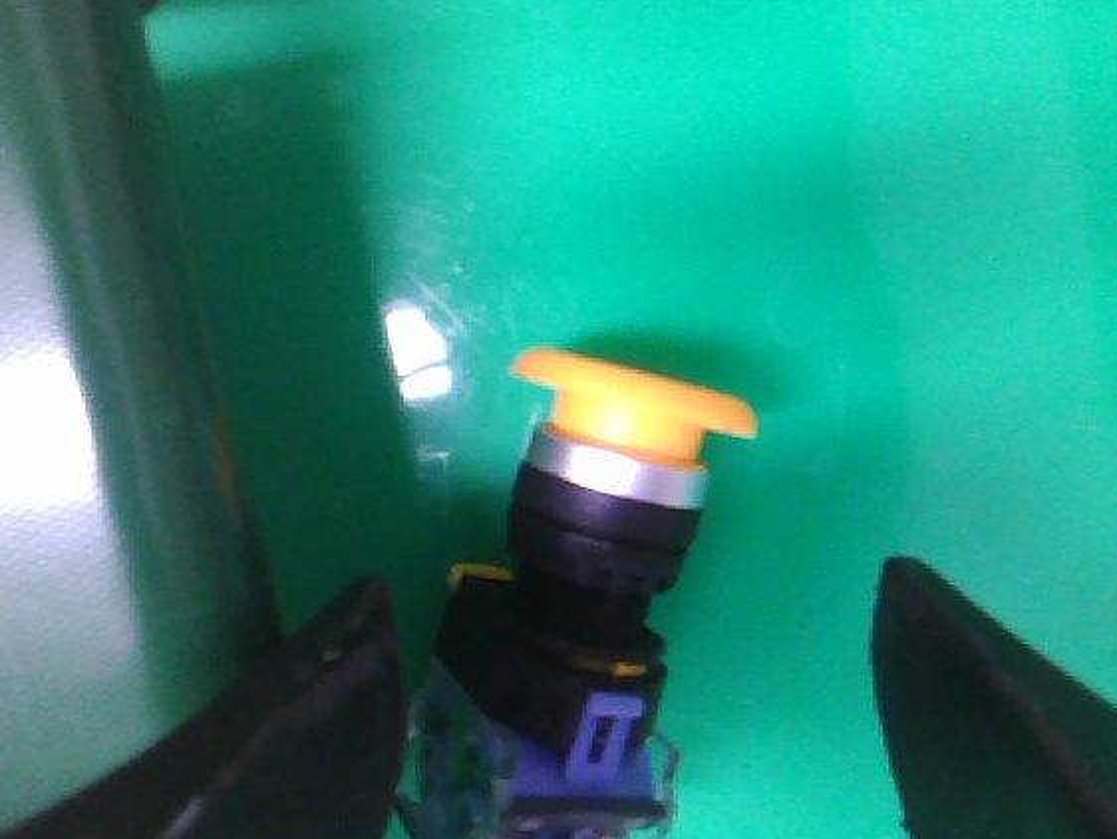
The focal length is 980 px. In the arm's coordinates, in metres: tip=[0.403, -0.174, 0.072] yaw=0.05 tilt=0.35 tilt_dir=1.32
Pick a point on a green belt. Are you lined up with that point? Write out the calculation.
Green belt: at (996, 221)
Going straight down, the gripper lands at: (636, 598)
Offset right in the picture ≈ 0.070 m
Offset up in the picture ≈ 0.058 m
Picture right, in the arm's axes = (cos(yaw), sin(yaw)) = (cos(0.05), sin(0.05)) = (0.999, 0.050)
Picture up, in the arm's axes = (-sin(yaw), cos(yaw)) = (-0.050, 0.999)
Move = offset right × picture right + offset up × picture up = 0.070 × (0.999, 0.050) + 0.058 × (-0.050, 0.999) = (0.067, 0.061) m
New position = tip + move = (0.403, -0.174) + (0.067, 0.061) = (0.470, -0.113) m
Length of the move = √(0.067² + 0.061²) = 0.091 m
Lined up (within 0.02 m)? 0.091 ≥ 0.02, so no
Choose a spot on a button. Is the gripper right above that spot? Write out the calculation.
Button: at (597, 519)
Going straight down, the gripper lands at: (636, 598)
Offset right in the picture ≈ -0.005 m
Offset up in the picture ≈ 0.012 m
Picture right, in the arm's axes = (cos(yaw), sin(yaw)) = (cos(0.05), sin(0.05)) = (0.999, 0.050)
Picture up, in the arm's axes = (-sin(yaw), cos(yaw)) = (-0.050, 0.999)
Move = offset right × picture right + offset up × picture up = -0.005 × (0.999, 0.050) + 0.012 × (-0.050, 0.999) = (-0.006, 0.012) m
New position = tip + move = (0.403, -0.174) + (-0.006, 0.012) = (0.397, -0.162) m
Length of the move = √((-0.006)² + 0.012²) = 0.013 m
Lined up (within 0.02 m)? 0.013 < 0.02, so yes
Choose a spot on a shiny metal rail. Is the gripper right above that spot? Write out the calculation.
Shiny metal rail: at (78, 420)
Going straight down, the gripper lands at: (636, 598)
Offset right in the picture ≈ -0.059 m
Offset up in the picture ≈ 0.030 m
Picture right, in the arm's axes = (cos(yaw), sin(yaw)) = (cos(0.05), sin(0.05)) = (0.999, 0.050)
Picture up, in the arm's axes = (-sin(yaw), cos(yaw)) = (-0.050, 0.999)
Move = offset right × picture right + offset up × picture up = -0.059 × (0.999, 0.050) + 0.030 × (-0.050, 0.999) = (-0.060, 0.027) m
New position = tip + move = (0.403, -0.174) + (-0.060, 0.027) = (0.343, -0.147) m
Length of the move = √((-0.060)² + 0.027²) = 0.066 m
Lined up (within 0.02 m)? 0.066 ≥ 0.02, so no
